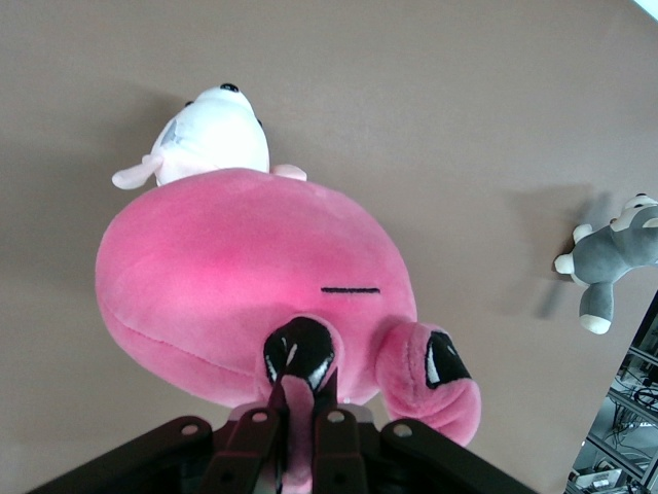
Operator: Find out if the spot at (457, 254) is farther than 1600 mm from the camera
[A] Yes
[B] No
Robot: [B]
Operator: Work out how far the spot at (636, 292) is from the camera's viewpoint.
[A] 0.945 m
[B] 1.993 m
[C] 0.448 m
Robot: [A]
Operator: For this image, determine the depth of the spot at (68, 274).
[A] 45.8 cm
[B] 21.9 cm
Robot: [A]
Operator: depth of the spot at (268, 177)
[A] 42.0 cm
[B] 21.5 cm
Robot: [B]
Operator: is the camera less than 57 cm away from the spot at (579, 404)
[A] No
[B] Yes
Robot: [A]
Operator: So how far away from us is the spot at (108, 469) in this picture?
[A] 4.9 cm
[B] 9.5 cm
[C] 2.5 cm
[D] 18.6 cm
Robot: [B]
